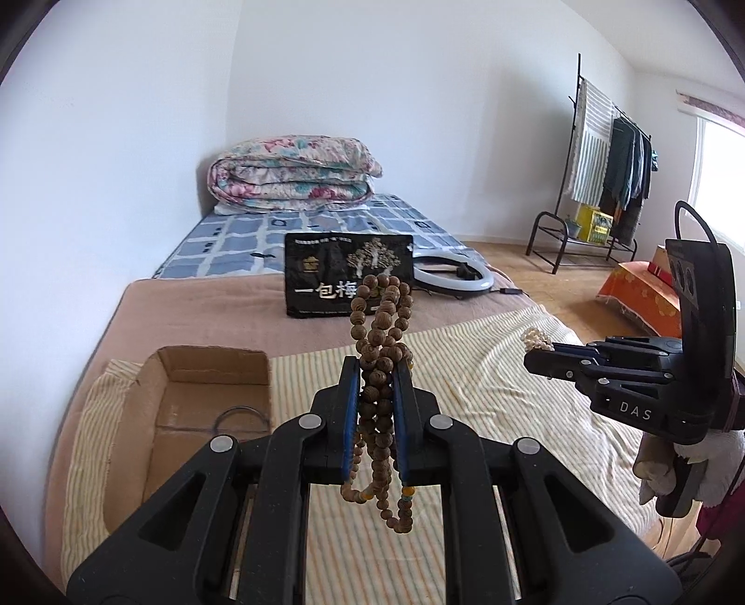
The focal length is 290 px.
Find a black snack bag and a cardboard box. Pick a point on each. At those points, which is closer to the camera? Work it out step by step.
Black snack bag: at (324, 265), depth ≈ 49.0 cm
Cardboard box: at (174, 402), depth ≈ 28.8 cm
Depths: 28.8 < 49.0
Closer to the camera: cardboard box
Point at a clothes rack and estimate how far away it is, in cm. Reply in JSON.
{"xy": [559, 231], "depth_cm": 178.6}
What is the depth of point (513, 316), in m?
0.573
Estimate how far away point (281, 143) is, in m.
1.006
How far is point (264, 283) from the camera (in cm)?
59.0
